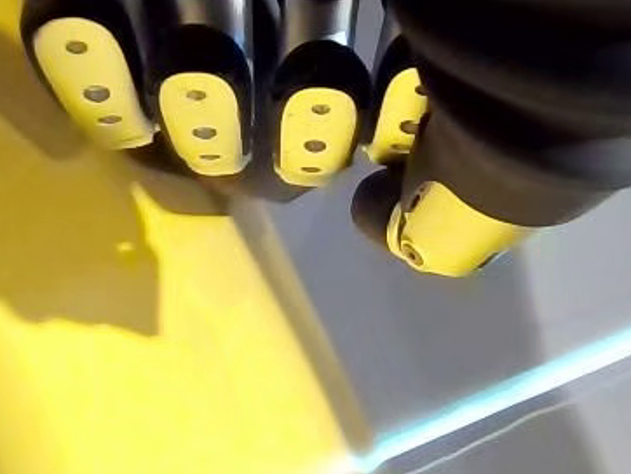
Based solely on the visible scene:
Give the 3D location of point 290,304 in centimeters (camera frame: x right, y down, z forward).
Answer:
(-0.9, 2.3, 19.0)

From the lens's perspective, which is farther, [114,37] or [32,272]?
[32,272]

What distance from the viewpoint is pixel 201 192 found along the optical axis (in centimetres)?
15.6

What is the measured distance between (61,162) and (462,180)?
0.341ft

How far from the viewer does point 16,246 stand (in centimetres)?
11.7

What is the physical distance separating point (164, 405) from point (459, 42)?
96 millimetres

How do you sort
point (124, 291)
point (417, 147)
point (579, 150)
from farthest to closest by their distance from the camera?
point (124, 291) → point (417, 147) → point (579, 150)

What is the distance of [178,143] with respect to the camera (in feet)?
0.341

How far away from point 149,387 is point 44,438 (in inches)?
0.96

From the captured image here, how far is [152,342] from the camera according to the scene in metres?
0.123

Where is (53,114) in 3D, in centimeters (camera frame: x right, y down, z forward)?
(-6.8, -3.2, 13.6)

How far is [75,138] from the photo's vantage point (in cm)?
14.0

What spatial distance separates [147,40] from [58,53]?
0.050 ft

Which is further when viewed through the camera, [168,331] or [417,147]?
[168,331]

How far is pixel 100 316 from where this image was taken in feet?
0.384

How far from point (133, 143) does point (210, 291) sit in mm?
51

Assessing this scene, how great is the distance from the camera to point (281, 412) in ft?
0.473

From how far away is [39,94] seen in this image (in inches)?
5.34

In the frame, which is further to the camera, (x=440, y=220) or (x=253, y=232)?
(x=253, y=232)

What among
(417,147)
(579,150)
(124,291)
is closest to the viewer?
(579,150)

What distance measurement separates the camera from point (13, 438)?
0.301ft

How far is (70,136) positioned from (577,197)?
123mm

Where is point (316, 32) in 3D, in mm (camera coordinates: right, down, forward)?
(0, -40, 100)
